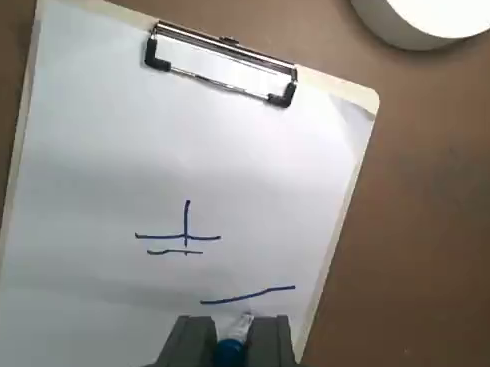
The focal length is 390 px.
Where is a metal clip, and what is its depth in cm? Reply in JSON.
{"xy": [220, 64], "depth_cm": 24.2}
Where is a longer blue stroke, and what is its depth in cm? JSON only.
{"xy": [248, 296], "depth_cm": 28.3}
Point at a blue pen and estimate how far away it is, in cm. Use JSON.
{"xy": [229, 357], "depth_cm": 13.2}
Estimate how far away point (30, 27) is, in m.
0.224
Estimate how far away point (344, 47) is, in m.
0.259
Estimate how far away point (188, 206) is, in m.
0.260
